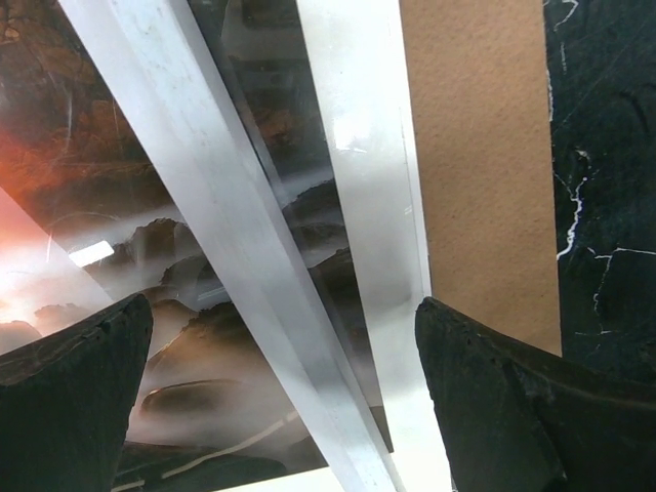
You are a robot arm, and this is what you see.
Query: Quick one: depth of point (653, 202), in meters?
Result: about 0.160 meters
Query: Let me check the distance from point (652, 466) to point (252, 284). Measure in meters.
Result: about 0.108 meters
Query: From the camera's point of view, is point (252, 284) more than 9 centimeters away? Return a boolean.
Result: true
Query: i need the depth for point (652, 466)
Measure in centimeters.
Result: about 5.9 centimeters
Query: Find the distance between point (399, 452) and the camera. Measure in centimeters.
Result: about 20.8 centimeters
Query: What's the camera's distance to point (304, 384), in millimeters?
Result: about 167 millimeters
